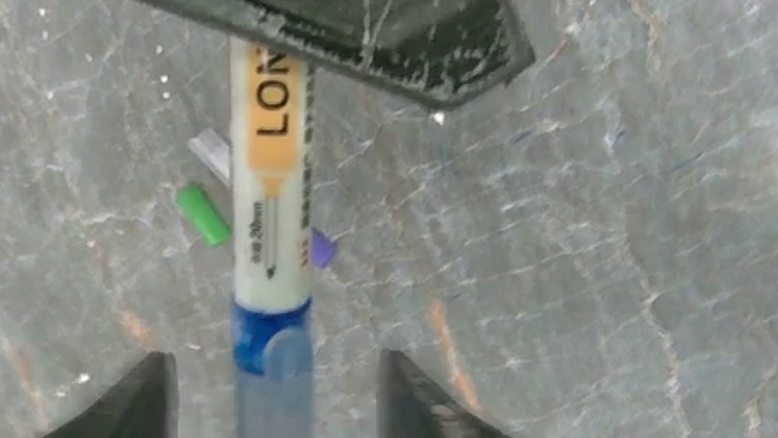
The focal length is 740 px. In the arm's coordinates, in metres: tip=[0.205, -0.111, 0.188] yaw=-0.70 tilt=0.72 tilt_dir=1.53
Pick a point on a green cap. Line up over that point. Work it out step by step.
Green cap: pixel (195, 202)
Where the gripper would land: (487, 189)
Error right in the picture ≈ -0.134 m
Error up in the picture ≈ -0.018 m
Picture right, in the arm's axes = (cos(yaw), sin(yaw)) = (cos(-0.70), sin(-0.70)) = (0.765, -0.644)
Picture up, in the arm's axes = (-sin(yaw), cos(yaw)) = (0.644, 0.765)
Move = error right × picture right + error up × picture up = -0.134 × (0.765, -0.644) + (-0.018) × (0.644, 0.765) = (-0.114, 0.073) m
New position = tip + move = (0.205, -0.111) + (-0.114, 0.073) = (0.091, -0.038) m
Distance to move = √((-0.114)² + 0.073²) = 0.135 m
Already lined up (within 0.02 m)? 0.135 ≥ 0.02, so no
